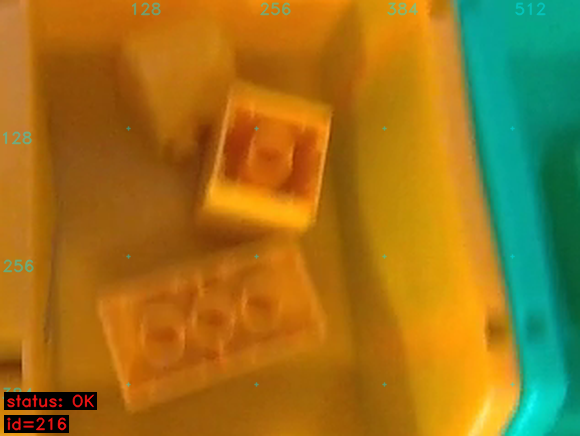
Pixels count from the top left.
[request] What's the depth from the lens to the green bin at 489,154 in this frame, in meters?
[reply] 0.189
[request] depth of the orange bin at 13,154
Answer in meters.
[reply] 0.156
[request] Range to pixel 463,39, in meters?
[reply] 0.196
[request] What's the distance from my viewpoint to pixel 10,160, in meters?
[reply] 0.155
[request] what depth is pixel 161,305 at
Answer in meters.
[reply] 0.211
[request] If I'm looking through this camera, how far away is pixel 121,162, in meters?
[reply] 0.239
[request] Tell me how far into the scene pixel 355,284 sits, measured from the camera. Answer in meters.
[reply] 0.241
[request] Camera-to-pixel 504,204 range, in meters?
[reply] 0.186
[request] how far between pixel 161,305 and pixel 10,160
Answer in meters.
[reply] 0.072
